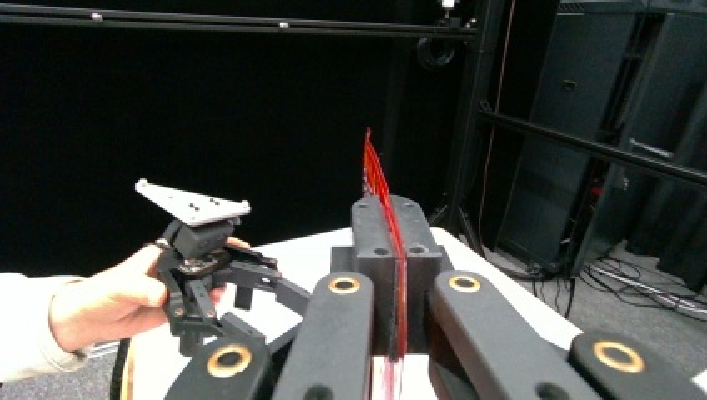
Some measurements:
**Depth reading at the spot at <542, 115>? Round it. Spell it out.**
one hundred fifty-five centimetres

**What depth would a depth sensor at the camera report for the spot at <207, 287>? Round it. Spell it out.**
thirty-two centimetres

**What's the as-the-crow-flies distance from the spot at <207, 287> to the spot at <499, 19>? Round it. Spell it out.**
one hundred forty-three centimetres

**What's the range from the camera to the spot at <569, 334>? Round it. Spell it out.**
fifty-one centimetres

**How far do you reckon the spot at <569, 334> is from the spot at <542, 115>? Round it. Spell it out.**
one hundred twenty-eight centimetres

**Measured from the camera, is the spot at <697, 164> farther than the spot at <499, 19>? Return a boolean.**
true

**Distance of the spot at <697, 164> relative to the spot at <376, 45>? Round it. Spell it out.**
one hundred fifty-five centimetres

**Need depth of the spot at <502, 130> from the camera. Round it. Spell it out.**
one hundred forty-nine centimetres

